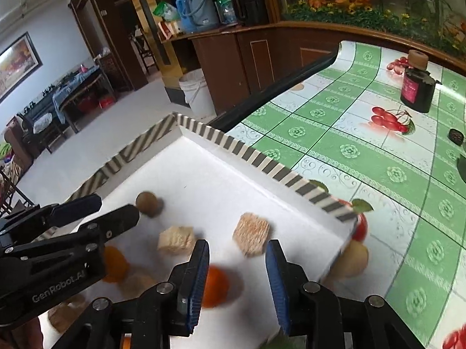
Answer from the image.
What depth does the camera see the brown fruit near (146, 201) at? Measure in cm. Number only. 19.4
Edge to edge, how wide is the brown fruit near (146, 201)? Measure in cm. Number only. 2.5
